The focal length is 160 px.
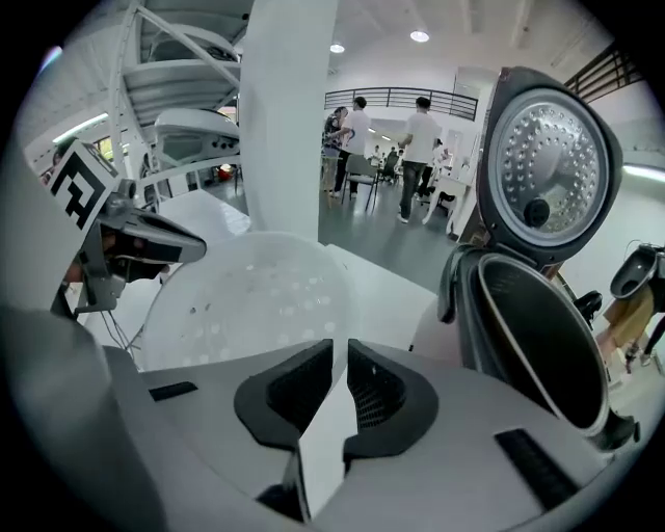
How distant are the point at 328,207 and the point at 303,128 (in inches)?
77.10

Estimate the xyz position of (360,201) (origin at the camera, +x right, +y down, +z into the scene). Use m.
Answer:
(0.368, -1.154, 2.707)

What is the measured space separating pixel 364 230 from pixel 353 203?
3.134 feet

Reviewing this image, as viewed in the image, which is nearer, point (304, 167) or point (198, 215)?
point (304, 167)

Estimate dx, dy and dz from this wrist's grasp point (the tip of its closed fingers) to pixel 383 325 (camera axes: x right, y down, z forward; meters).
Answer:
(0.095, 0.069, 0.189)

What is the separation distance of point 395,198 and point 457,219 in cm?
154.6

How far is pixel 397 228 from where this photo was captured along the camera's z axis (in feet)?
6.559

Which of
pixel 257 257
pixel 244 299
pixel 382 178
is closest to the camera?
pixel 244 299

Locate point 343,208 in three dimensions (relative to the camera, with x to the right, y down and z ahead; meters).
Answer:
(0.059, -0.884, 2.370)

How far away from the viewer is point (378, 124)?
13.454ft

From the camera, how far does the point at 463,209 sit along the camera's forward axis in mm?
1654

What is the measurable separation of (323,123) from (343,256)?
1.751ft

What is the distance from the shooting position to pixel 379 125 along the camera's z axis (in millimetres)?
4109

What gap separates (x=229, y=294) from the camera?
0.167m

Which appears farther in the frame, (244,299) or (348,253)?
(348,253)

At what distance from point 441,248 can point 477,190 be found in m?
1.822

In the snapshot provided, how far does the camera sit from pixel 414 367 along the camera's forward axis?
0.065 meters

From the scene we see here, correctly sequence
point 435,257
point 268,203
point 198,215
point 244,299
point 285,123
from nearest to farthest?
point 244,299
point 285,123
point 268,203
point 198,215
point 435,257

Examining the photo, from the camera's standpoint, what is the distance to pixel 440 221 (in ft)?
7.574

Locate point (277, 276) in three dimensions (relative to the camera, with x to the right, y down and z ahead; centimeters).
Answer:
(-7.5, 1.5, 18.3)

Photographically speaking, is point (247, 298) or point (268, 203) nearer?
point (247, 298)

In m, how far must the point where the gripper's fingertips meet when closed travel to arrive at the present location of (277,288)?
0.098

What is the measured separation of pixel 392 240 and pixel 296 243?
5.608 feet

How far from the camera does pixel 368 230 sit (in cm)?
189.3

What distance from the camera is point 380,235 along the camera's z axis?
5.965ft

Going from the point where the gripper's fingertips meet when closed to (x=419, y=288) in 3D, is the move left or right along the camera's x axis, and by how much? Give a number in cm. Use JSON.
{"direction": "right", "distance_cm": 21.9}

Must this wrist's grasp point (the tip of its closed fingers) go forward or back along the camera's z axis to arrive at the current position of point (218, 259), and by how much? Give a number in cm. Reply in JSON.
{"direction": "forward", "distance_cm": 6.6}
